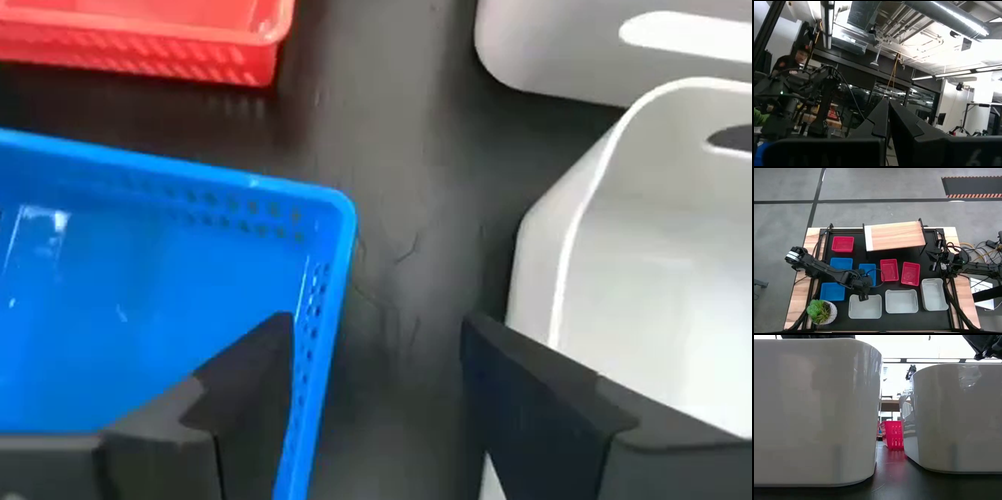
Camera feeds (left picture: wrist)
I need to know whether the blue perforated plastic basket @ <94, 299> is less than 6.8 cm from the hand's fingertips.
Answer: No.
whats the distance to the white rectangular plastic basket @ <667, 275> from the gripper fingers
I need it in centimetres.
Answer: Approx. 14.2 cm.
